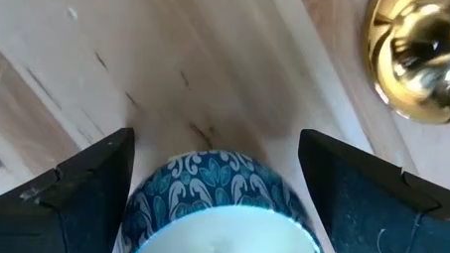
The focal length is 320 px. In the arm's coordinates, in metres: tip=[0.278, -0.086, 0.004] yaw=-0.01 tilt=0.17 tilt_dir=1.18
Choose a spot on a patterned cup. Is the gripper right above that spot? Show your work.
Patterned cup: at (218, 209)
Where the gripper would land: (220, 150)
Gap right in the picture ≈ -0.005 m
Gap up in the picture ≈ -0.005 m
Picture right, in the arm's axes = (cos(yaw), sin(yaw)) = (cos(-0.01), sin(-0.01)) = (1.000, -0.010)
Picture up, in the arm's axes = (-sin(yaw), cos(yaw)) = (0.010, 1.000)
Move = gap right * picture right + gap up * picture up = -0.005 * (1.000, -0.010) + (-0.005) * (0.010, 1.000) = (-0.005, -0.005) m
New position = tip + move = (0.278, -0.086) + (-0.005, -0.005) = (0.273, -0.091) m
Length of the move = sqrt((-0.005)^2 + (-0.005)^2) = 0.007 m
Lined up (within 0.02 m)? 0.007 < 0.02, so yes
